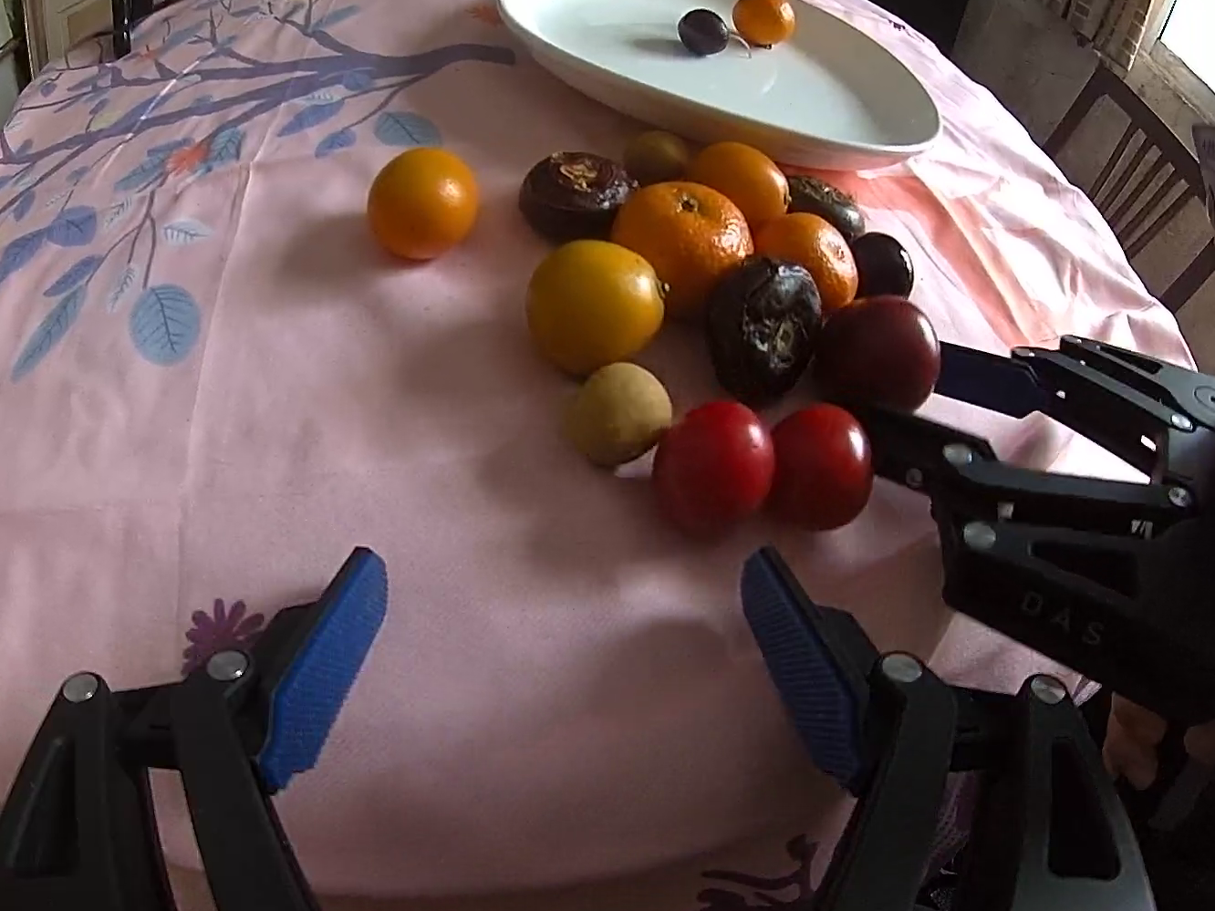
**Question:** Would moving the orange at <422, 193> leftward in the camera view bring it horizontally closer to the bright red round fruit at <716, 457>?
(1) yes
(2) no
**Answer:** (2)

**Question:** If paper is unrolled rightward across the image from beyond both, which of the orange at <422, 193> or the bright red round fruit at <716, 457> vanishes under it second?
(1) the orange
(2) the bright red round fruit
**Answer:** (2)

